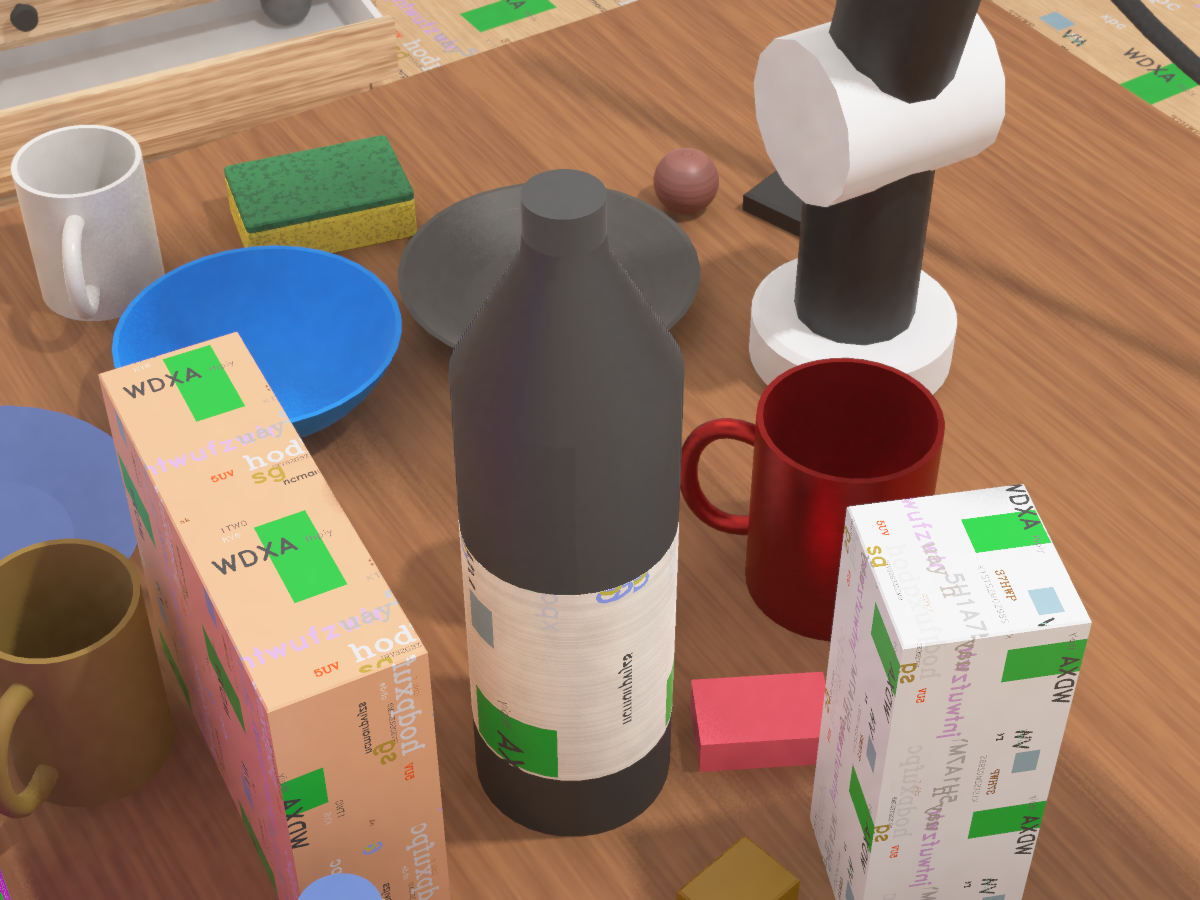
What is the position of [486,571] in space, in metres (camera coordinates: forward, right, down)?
(0.758, -0.044, 0.047)

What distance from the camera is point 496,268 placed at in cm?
114.4

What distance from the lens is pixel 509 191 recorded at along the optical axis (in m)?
1.17

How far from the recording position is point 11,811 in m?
0.81

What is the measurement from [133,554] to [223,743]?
18.0 cm

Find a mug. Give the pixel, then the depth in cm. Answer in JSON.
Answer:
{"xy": [807, 505], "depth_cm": 88.1}

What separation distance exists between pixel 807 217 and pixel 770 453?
183 millimetres

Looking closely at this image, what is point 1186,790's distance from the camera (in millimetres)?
871

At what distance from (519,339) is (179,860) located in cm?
30.8

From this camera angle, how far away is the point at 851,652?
2.457ft

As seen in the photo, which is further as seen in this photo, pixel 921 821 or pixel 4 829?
pixel 4 829

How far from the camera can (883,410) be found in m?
0.94

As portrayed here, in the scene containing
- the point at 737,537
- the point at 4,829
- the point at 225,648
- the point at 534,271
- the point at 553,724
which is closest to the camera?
the point at 534,271

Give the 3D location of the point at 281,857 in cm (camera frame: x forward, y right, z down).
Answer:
(77.7, -12.7, 16.2)

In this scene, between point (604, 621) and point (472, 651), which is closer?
point (604, 621)

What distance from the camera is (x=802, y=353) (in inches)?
40.91

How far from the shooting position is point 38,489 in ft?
3.31

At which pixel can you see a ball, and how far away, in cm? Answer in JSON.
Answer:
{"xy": [686, 180], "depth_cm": 116.1}

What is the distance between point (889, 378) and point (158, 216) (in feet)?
1.63
